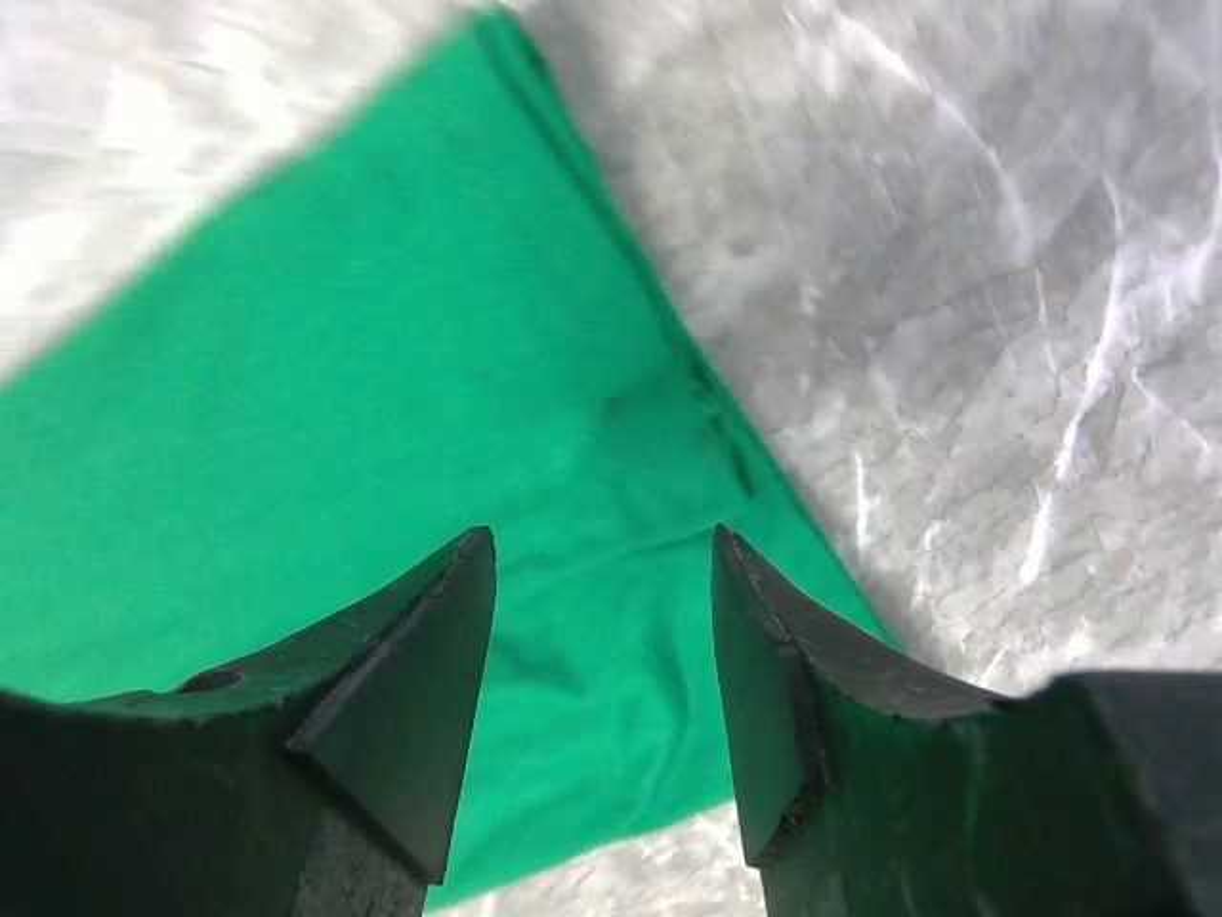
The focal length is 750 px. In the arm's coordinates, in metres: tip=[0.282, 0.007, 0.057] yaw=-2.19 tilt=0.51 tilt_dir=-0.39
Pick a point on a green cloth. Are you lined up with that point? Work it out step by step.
Green cloth: pixel (417, 342)
Going straight down, the gripper lands at: (628, 465)
Offset right in the image ≈ -0.051 m
Offset up in the image ≈ 0.031 m
Image right, in the arm's axes = (cos(yaw), sin(yaw)) = (cos(-2.19), sin(-2.19)) = (-0.580, -0.814)
Image up, in the arm's axes = (-sin(yaw), cos(yaw)) = (0.814, -0.580)
Move = offset right * image right + offset up * image up = -0.051 * (-0.580, -0.814) + 0.031 * (0.814, -0.580) = (0.055, 0.024) m
Goal = tip + move = (0.282, 0.007) + (0.055, 0.024) = (0.337, 0.031) m
Distance to move = sqrt(0.055^2 + 0.024^2) = 0.060 m
Lined up (within 0.02 m)? 0.060 >= 0.02, so no
